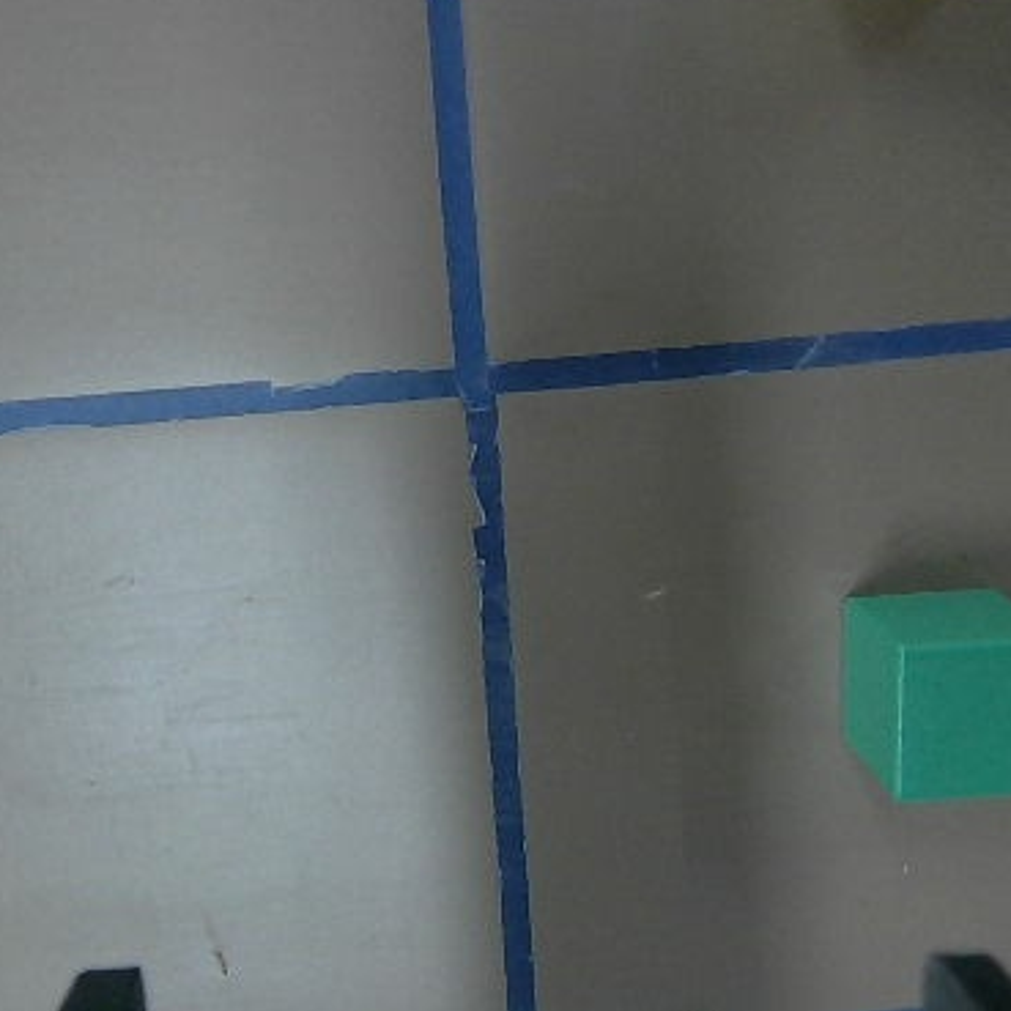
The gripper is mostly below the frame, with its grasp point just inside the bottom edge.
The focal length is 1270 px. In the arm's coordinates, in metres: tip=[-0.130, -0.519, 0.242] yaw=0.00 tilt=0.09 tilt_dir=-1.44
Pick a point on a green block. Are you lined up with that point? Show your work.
Green block: at (952, 672)
Where the gripper would land: (460, 558)
Error right in the picture ≈ 0.138 m
Error up in the picture ≈ -0.026 m
Picture right, in the arm's axes = (cos(yaw), sin(yaw)) = (cos(0.00), sin(0.00)) = (1.000, 0.000)
Picture up, in the arm's axes = (-sin(yaw), cos(yaw)) = (0.000, 1.000)
Move = error right × picture right + error up × picture up = 0.138 × (1.000, 0.000) + (-0.026) × (0.000, 1.000) = (0.138, -0.026) m
Target = tip + move = (-0.130, -0.519) + (0.138, -0.026) = (0.008, -0.545) m
Distance to move = √(0.138² + (-0.026)²) = 0.140 m
Lined up (within 0.02 m)? 0.140 ≥ 0.02, so no
